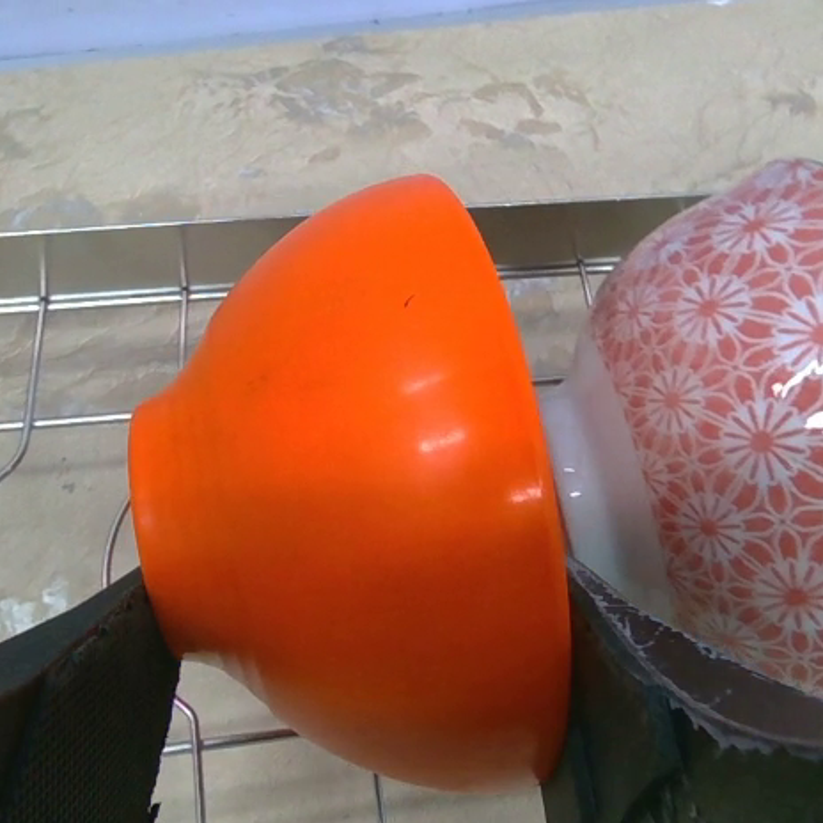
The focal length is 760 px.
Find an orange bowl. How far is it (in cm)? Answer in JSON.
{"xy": [348, 509], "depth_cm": 9.5}
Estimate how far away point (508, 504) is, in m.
0.092
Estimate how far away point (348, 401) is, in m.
0.097
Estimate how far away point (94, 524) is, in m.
0.233
